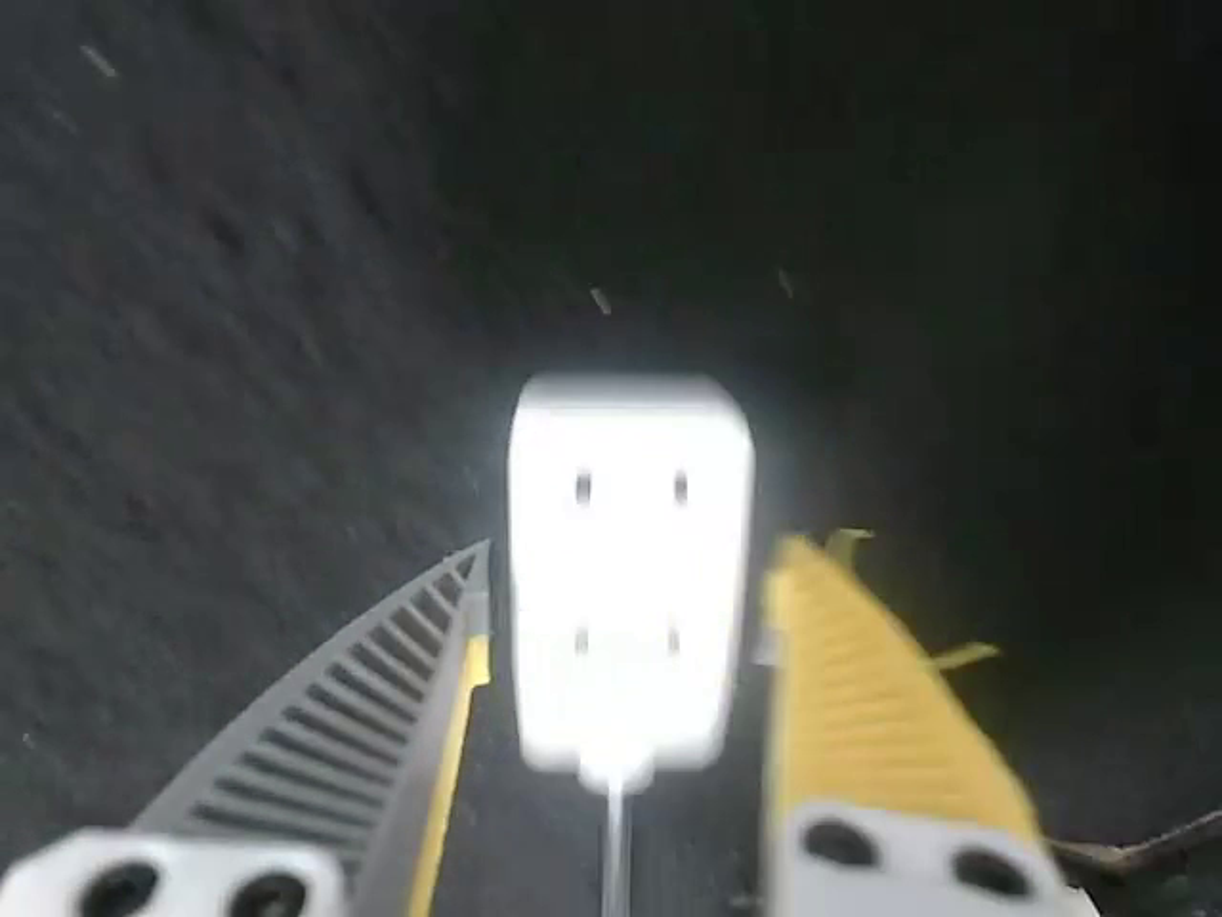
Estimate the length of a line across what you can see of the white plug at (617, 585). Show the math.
True span ~ 3.1 cm
Endpoints: (514, 585), (743, 585)
Span in pixels = 743 - 514 = 229 px
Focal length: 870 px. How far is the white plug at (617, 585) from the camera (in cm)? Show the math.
Depth = focal length * true span / span in pixels = 870 * 3.1 / 229 = 11.8 cm
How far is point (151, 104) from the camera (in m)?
0.126
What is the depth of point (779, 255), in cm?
13.7
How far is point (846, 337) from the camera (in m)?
0.143
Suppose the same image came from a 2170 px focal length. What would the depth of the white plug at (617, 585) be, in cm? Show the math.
Depth = focal length * true span / span in pixels = 2170 * 3.1 / 229 = 29.4 cm
